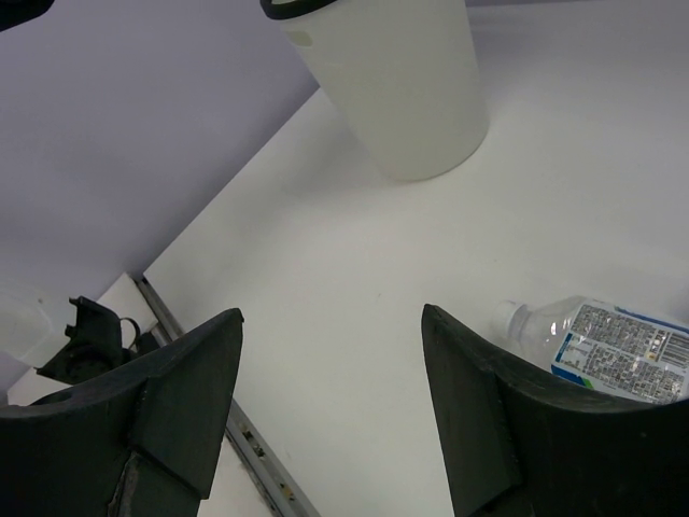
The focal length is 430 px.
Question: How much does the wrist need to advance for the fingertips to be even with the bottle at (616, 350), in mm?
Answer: Approximately 44 mm.

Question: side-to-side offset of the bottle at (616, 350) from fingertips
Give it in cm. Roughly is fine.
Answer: Should be 17 cm right.

